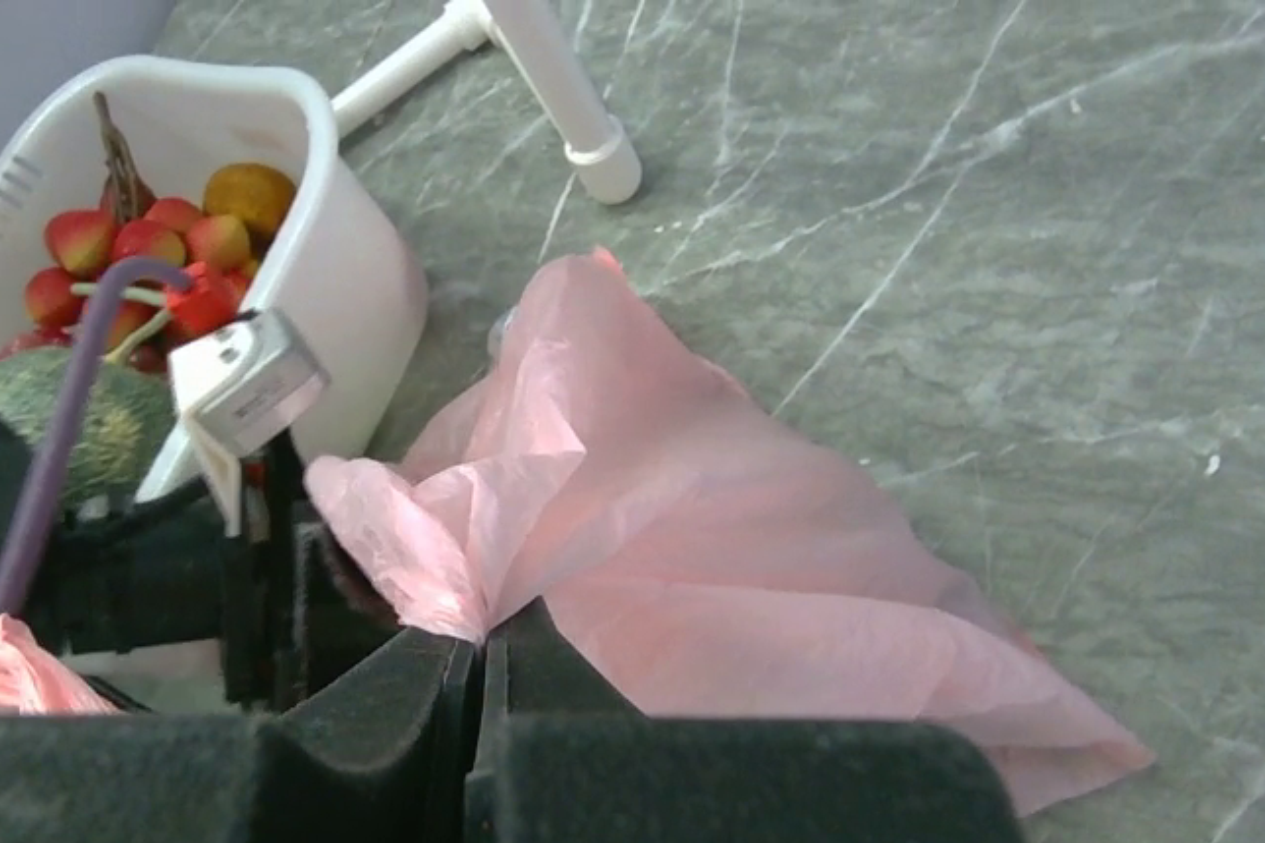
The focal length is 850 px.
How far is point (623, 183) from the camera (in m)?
0.475
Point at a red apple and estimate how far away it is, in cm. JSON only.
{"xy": [81, 230], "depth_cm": 48.6}
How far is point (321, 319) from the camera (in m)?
0.414
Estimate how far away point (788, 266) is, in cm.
44.0
